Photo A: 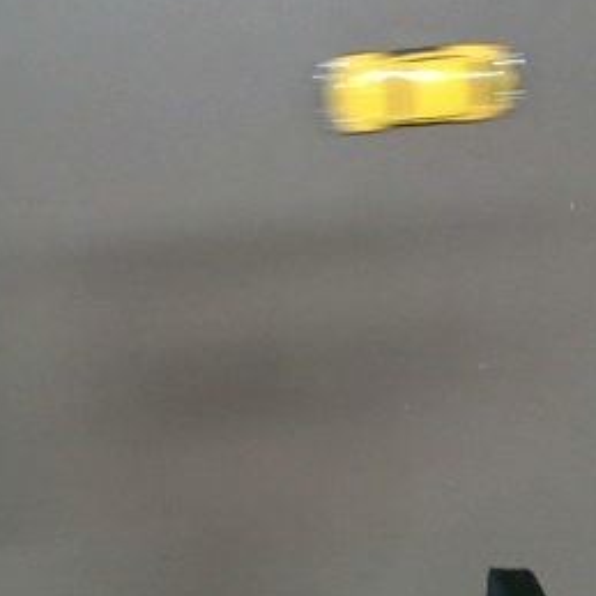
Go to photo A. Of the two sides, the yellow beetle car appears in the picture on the right.
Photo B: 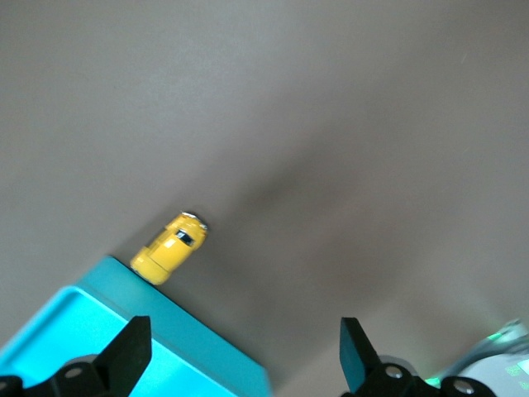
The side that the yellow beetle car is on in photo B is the left.
